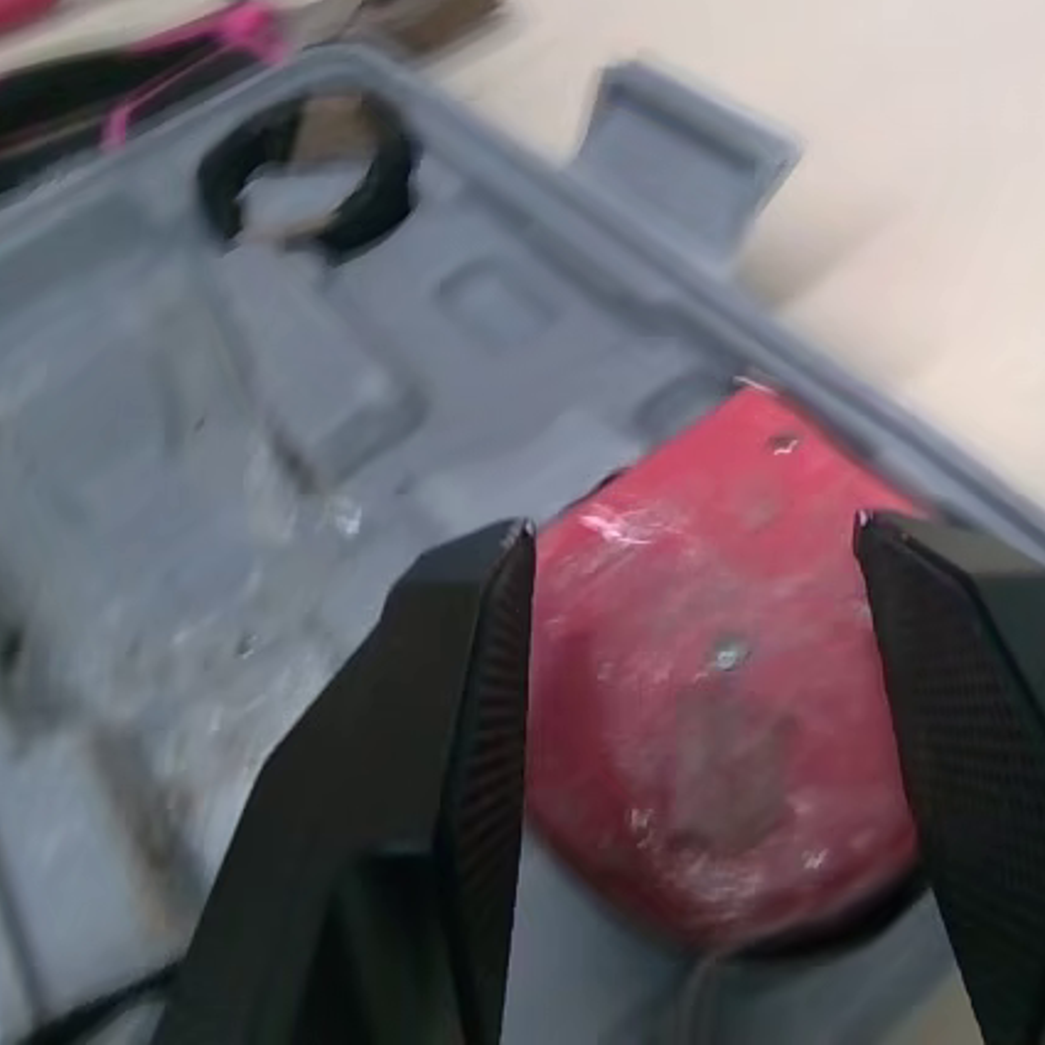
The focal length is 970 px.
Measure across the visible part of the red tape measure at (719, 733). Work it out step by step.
Real size ≈ 6.7 cm
Opposite edges: (715, 407), (723, 950)
Size in the image = √((723 − 715)² + (950 − 407)²) = 543 px
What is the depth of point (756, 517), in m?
0.123
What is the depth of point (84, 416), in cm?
17.3
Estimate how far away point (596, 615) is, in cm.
11.8
